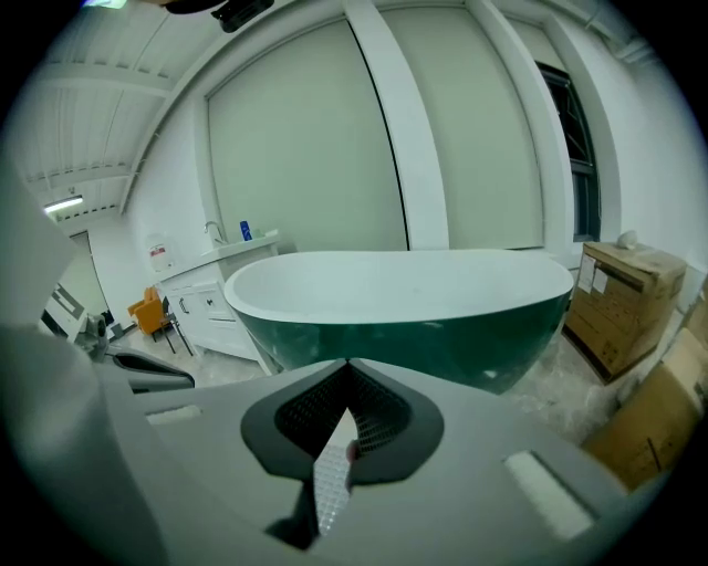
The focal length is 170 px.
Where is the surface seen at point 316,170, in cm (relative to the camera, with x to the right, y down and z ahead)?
(-24.0, -70.2, 95.1)

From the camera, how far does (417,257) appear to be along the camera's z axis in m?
0.81

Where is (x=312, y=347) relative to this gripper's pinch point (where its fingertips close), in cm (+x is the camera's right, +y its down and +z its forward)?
(-7.6, 8.2, 20.6)

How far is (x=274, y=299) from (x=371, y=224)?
703mm

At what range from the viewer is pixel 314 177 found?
97.0cm

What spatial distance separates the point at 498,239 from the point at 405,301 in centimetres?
72.2

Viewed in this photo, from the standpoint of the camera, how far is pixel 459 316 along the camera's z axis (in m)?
0.27

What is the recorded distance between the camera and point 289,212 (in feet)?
3.55

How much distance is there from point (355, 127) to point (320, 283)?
97.1 cm

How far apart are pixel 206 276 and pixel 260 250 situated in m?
0.33

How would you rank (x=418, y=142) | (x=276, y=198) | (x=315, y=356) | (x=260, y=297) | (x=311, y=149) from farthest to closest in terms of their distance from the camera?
1. (x=276, y=198)
2. (x=311, y=149)
3. (x=418, y=142)
4. (x=260, y=297)
5. (x=315, y=356)

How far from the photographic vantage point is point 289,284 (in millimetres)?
772

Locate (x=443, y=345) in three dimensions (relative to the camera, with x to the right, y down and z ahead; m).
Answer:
(0.175, 0.130, 0.294)

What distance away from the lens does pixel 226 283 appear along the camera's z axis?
453mm

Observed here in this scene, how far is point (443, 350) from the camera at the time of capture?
0.30 m

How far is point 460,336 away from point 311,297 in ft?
2.24

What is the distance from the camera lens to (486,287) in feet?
2.27

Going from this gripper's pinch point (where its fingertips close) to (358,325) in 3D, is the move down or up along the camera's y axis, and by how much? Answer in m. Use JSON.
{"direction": "down", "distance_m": 0.027}

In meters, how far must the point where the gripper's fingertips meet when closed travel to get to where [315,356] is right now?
0.25

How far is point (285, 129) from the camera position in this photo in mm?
878

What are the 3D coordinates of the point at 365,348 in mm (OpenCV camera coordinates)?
(22, 131, 302)

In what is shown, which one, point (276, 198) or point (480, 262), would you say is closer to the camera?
point (480, 262)

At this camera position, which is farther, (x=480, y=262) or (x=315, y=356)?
(x=480, y=262)

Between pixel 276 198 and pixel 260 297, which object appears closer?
pixel 260 297

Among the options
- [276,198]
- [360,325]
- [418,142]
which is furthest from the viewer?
[276,198]

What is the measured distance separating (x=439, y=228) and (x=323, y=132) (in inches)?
36.74

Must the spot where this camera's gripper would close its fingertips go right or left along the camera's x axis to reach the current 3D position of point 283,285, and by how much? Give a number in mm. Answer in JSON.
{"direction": "left", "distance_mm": 323}
